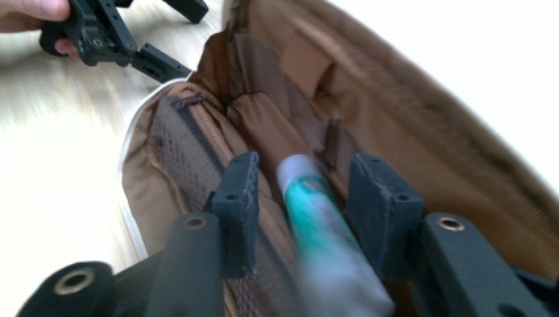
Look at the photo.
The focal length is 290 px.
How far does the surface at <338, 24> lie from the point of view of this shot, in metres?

0.126 metres

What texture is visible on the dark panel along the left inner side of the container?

The panel has a fine, mesh-like texture.

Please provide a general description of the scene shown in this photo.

A dark gripper is positioned over an open brown fabric bag or pouch, with a green and whitish cylindrical object between its jaws. The bag rests on a pale surface and has pockets inside. At the upper left, a person's fingers are visible beside another black mechanical device.

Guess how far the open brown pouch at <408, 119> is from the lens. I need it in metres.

0.114 metres

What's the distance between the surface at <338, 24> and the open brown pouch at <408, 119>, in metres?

0.052 metres

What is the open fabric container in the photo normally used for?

It is normally used for storing and carrying small items.

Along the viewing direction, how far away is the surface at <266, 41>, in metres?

0.178 metres

